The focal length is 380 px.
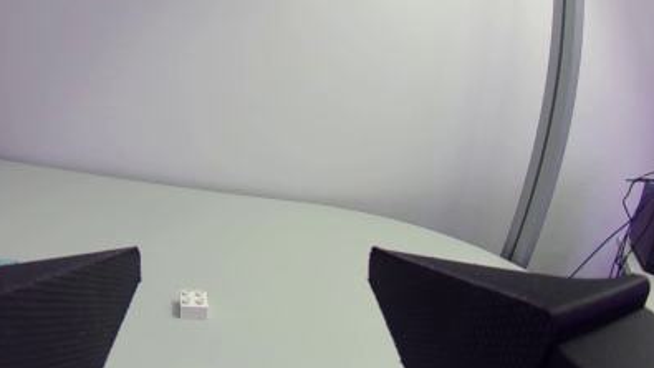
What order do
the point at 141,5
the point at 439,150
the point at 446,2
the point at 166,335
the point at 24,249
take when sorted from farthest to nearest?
the point at 439,150 → the point at 446,2 → the point at 141,5 → the point at 24,249 → the point at 166,335

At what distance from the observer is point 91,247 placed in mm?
465

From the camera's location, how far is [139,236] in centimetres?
53.6

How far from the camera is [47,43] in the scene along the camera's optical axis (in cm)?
62.5

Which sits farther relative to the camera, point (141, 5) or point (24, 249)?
point (141, 5)

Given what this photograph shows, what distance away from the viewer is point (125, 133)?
2.392ft

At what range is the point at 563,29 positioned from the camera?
57.4 centimetres

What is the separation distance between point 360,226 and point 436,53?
41.3 centimetres

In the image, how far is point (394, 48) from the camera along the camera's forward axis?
77.1 centimetres

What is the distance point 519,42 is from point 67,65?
3.504ft

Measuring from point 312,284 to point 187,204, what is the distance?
317 mm

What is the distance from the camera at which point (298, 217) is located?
73.7 cm

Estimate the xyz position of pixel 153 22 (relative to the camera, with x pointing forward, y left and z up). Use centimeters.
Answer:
(66.4, 34.9, 33.3)

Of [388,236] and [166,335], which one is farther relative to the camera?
[388,236]

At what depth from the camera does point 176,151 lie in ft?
2.499

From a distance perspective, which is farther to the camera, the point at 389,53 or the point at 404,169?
the point at 404,169

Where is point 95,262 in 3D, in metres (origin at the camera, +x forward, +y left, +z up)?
(0.075, 0.054, -0.020)

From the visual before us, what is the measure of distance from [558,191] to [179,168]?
1.011m

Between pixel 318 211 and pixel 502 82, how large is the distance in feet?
1.782

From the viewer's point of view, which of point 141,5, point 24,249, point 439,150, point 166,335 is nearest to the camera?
point 166,335

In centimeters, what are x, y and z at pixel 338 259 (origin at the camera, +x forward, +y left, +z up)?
(60.2, -2.1, -12.1)

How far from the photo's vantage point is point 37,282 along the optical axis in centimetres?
5.1

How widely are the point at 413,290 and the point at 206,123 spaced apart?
0.735 m
